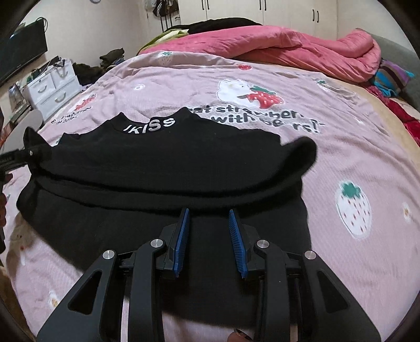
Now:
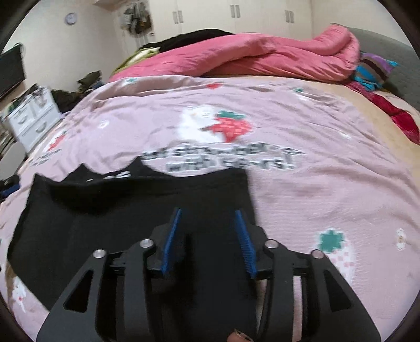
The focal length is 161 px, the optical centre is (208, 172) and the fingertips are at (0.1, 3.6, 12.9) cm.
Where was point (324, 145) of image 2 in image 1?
[342, 124]
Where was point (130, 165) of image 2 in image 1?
[176, 114]
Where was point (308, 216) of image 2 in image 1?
[332, 168]
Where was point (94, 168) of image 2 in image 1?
[132, 118]
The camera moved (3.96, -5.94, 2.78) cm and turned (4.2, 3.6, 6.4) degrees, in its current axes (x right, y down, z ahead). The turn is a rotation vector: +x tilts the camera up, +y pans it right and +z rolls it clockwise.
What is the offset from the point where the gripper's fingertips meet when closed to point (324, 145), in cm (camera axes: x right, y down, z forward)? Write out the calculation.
Match in image 1: (342, 124)
Lens distortion: too large to triangulate
Depth ~ 22.0 cm
Right of the camera ~ 19.8 cm
Down from the camera ~ -4.6 cm
Offset = (right, down, depth) - fingertips = (19.8, -4.6, 22.0) - (0.1, 3.6, 12.9) = (19.7, -8.2, 9.1) cm
Between the fingers? no
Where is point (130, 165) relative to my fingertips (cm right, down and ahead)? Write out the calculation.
Match in image 1: (176, 114)
Lens distortion: too large to triangulate
Depth ~ 22.4 cm
Right of the camera ~ -11.9 cm
Down from the camera ~ -1.1 cm
Offset = (right, down, depth) - fingertips = (-11.9, -1.1, 22.4) - (0.1, 3.6, 12.9) = (-12.0, -4.7, 9.5) cm
Between the fingers? no
